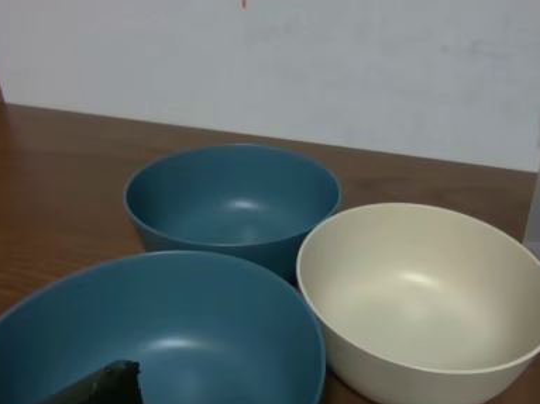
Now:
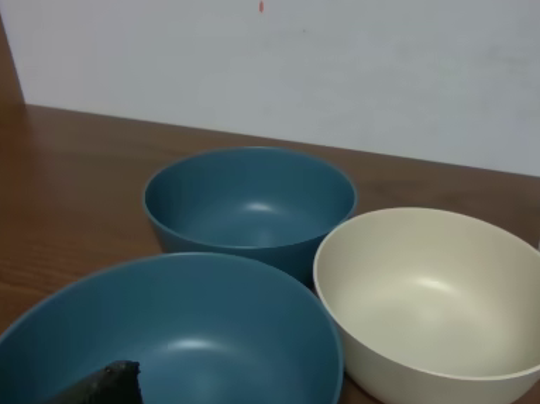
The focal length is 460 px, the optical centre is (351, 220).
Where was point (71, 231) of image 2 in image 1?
[51, 231]
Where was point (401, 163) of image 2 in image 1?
[386, 159]
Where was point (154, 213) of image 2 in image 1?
[135, 211]
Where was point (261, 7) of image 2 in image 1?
[243, 4]
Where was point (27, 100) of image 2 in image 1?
[7, 99]
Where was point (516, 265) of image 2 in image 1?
[500, 259]
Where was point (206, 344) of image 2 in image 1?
[189, 342]
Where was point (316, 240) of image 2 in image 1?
[300, 236]
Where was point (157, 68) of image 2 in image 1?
[138, 65]
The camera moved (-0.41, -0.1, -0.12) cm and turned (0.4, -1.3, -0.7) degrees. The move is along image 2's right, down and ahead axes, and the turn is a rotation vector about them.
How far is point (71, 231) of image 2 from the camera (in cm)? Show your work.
Same point in image 1: (51, 231)
Lens distortion: small
Corrected for the turn = (51, 231) rotated by (-0.4, 1.3, 0.7) degrees = (65, 230)
Shift in x = 65 - 71 = -6 px, too small to triangulate
Depth ≈ 40.8 cm
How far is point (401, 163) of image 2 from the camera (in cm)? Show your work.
Same point in image 1: (386, 159)
Lens distortion: small
Corrected for the turn = (386, 159) rotated by (-0.4, 1.3, 0.7) degrees = (397, 163)
Shift in x = 397 - 401 = -4 px, too small to triangulate
Depth ≈ 59.8 cm
